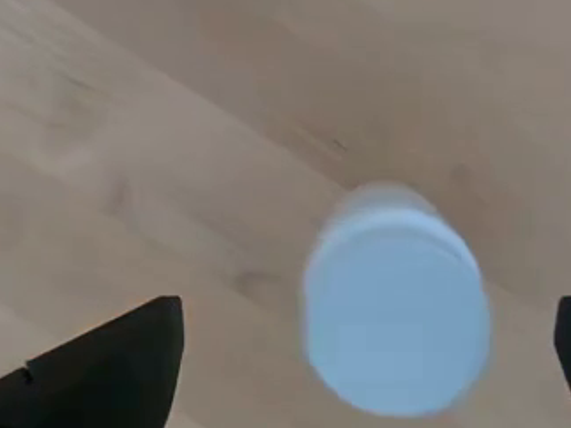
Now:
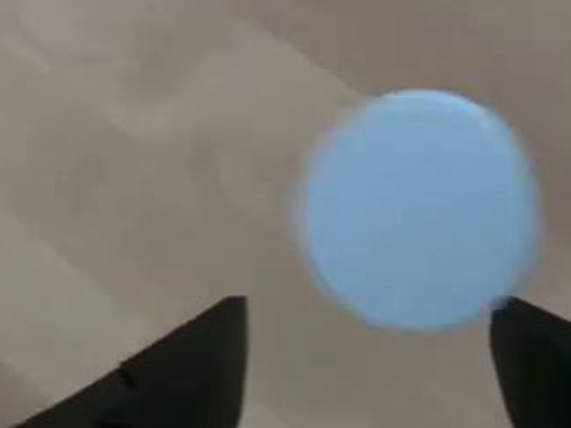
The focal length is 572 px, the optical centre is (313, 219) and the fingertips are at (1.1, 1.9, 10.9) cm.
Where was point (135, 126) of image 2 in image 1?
[57, 168]
